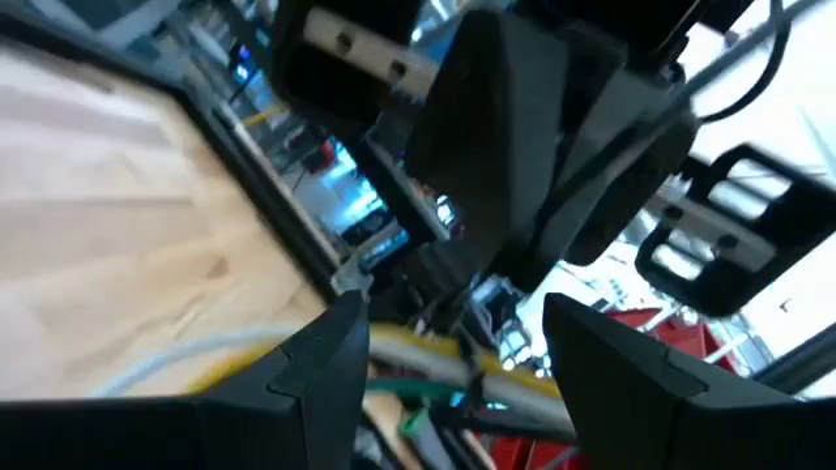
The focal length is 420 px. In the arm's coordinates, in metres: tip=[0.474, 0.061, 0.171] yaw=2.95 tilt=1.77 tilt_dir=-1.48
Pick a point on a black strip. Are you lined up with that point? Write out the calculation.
Black strip: pixel (24, 28)
Spot straight below the gripper: below the picture
Offset right in the picture ≈ -0.320 m
Offset up in the picture ≈ 0.198 m
Picture right, in the arm's axes = (cos(yaw), sin(yaw)) = (cos(2.95), sin(2.95)) = (-0.982, 0.190)
Picture up, in the arm's axes = (-sin(yaw), cos(yaw)) = (-0.190, -0.982)
Move = offset right · picture right + offset up · picture up = -0.320 · (-0.982, 0.190) + 0.198 · (-0.190, -0.982) = (0.277, -0.255) m
Goal = tip + move = (0.474, 0.061) + (0.277, -0.255) = (0.751, -0.194) m
Length of the move = √(0.277² + (-0.255)²) = 0.377 m
Lined up (within 0.02 m)? 0.377 ≥ 0.02, so no
